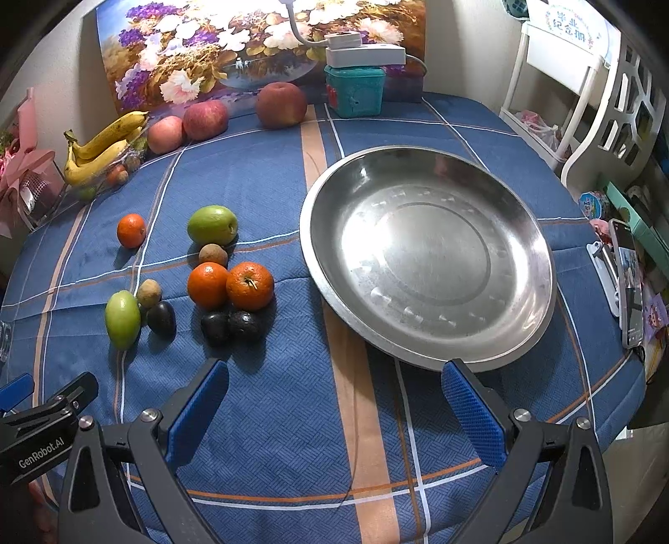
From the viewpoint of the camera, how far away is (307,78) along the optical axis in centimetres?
32.8

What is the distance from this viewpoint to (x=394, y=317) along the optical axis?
188 millimetres

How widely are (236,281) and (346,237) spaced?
102 mm

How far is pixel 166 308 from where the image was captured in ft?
0.584

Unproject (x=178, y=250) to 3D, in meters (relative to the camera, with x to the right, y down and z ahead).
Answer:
(-0.157, -0.038, 0.224)

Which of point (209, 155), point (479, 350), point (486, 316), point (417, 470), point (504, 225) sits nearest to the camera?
point (417, 470)

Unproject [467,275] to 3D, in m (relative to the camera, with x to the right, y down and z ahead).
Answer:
(0.118, -0.010, 0.203)

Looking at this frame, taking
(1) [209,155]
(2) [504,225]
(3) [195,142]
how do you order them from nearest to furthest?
(2) [504,225]
(1) [209,155]
(3) [195,142]

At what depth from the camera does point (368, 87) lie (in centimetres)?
28.9

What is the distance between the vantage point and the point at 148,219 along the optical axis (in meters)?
0.249

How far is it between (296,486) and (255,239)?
0.205m

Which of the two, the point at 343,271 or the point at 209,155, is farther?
the point at 209,155

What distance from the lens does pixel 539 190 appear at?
10.45 inches

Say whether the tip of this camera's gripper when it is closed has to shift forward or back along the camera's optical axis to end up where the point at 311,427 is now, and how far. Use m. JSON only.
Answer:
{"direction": "forward", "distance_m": 0.023}

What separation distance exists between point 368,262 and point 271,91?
286 millimetres

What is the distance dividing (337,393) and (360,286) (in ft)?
0.275

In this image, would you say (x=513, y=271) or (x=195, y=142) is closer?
(x=513, y=271)

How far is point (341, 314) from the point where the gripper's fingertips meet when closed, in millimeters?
34

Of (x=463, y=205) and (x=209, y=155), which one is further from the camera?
(x=209, y=155)

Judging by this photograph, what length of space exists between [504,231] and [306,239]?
0.203 m

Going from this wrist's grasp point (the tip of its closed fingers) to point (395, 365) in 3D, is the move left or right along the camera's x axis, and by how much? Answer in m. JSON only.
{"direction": "right", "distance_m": 0.042}

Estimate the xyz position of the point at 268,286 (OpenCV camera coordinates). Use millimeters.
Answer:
(-47, -1, 181)

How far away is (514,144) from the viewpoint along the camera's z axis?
1.070 feet

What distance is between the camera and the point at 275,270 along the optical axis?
210 mm

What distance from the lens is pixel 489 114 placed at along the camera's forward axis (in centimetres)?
38.3

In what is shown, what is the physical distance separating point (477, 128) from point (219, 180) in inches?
16.91

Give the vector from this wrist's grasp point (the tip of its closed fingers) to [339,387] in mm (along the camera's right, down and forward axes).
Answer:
(3, 31, 36)
